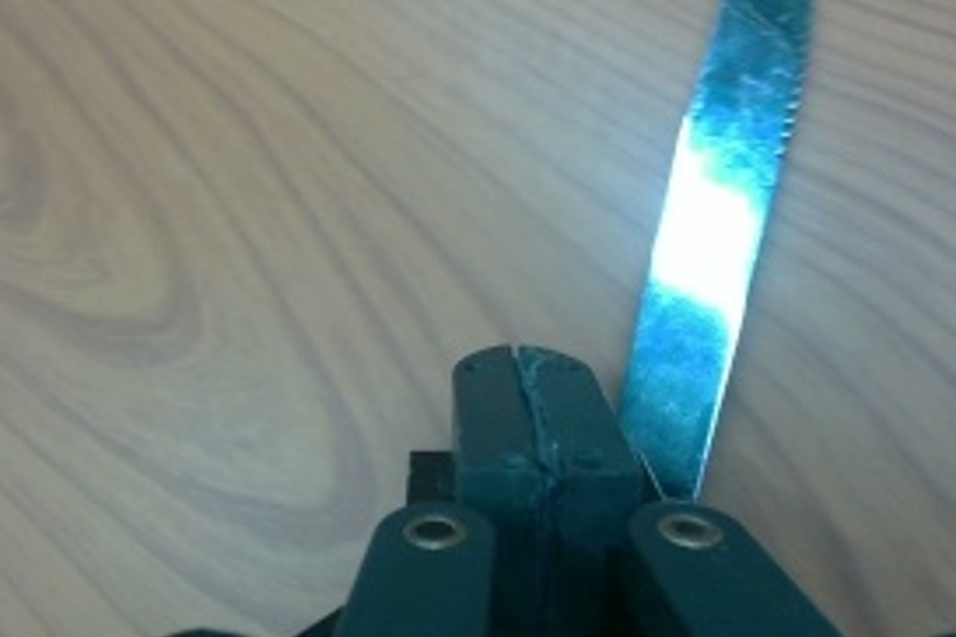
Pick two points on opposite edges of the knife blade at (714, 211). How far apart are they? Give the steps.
Physical size ≈ 1.5 cm
Edges: (664, 199), (766, 225)
Apparent size = √((766 − 664)² + (225 − 199)²) = 105 px
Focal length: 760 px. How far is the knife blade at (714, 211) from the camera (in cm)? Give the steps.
Depth = focal length × physical size ÷ apparent size = 760 × 1.5 ÷ 105 = 10.9 cm
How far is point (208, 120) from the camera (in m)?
0.145
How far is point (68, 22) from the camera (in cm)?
16.1
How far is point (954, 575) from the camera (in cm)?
9.5
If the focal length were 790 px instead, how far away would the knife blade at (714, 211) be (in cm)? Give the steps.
Depth = focal length × physical size ÷ apparent size = 790 × 1.5 ÷ 105 = 11.3 cm
